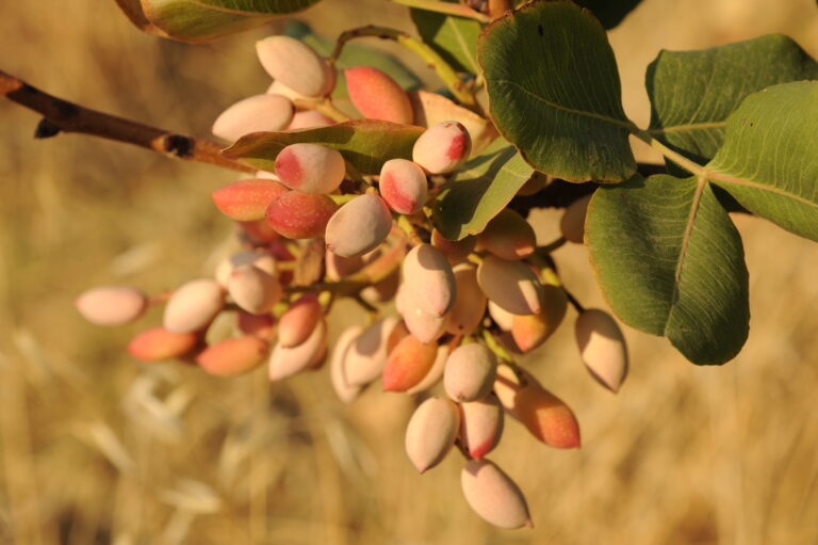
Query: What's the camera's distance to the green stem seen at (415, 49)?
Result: Close to 29.5 centimetres.
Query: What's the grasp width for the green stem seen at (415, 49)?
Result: Around 0.3 centimetres, I'd say.
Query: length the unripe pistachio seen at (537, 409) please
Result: About 2.6 centimetres, I think.
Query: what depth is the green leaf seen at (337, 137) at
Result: Maybe 25.2 centimetres.
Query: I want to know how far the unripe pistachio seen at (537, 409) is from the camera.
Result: Looks like 28.7 centimetres.
